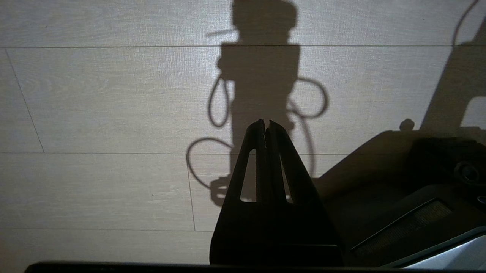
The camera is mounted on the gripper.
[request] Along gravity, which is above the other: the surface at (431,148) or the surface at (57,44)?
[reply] the surface at (431,148)
